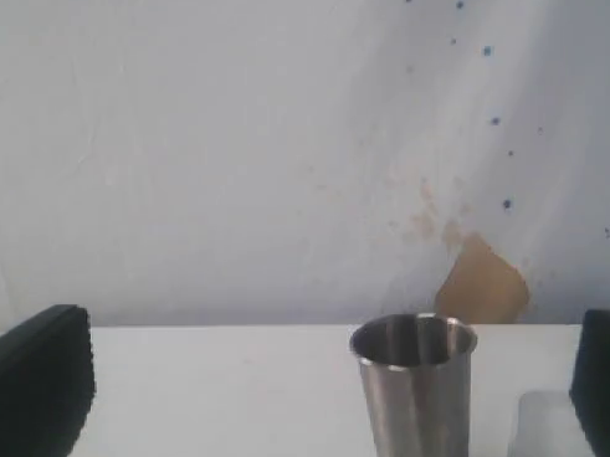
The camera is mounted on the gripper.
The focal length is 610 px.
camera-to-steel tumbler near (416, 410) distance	15.2 in
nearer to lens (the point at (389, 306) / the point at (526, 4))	the point at (526, 4)
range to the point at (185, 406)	23.8 in
